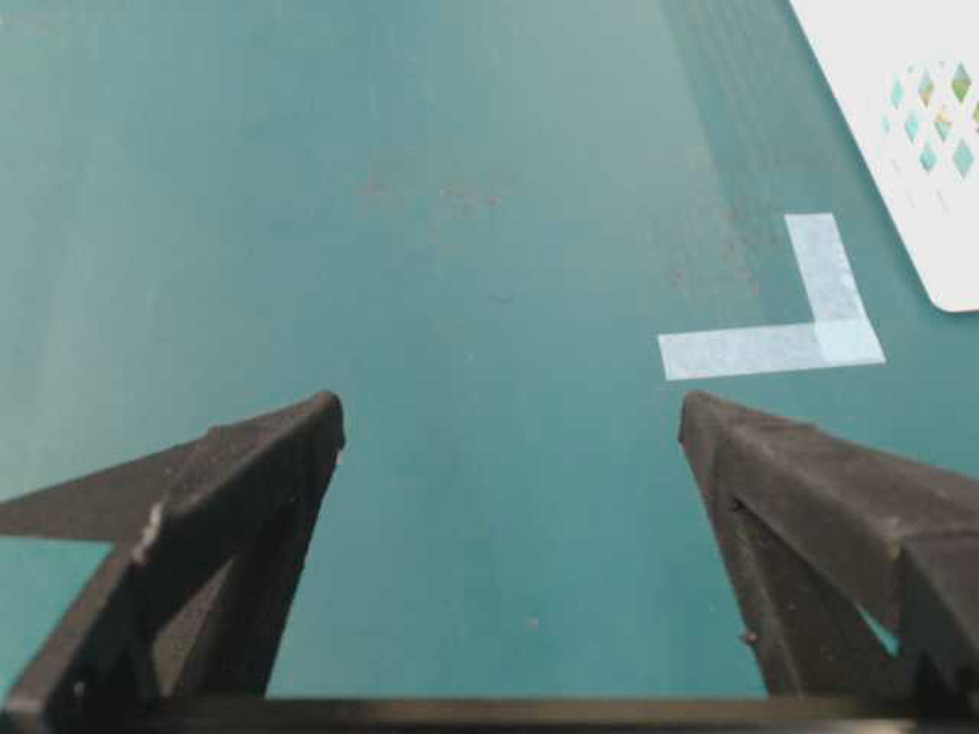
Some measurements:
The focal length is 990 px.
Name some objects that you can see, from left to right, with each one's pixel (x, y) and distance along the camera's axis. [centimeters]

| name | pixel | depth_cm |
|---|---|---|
| white tape | [840, 334] | 33.1 |
| white plastic basket | [903, 75] | 33.6 |

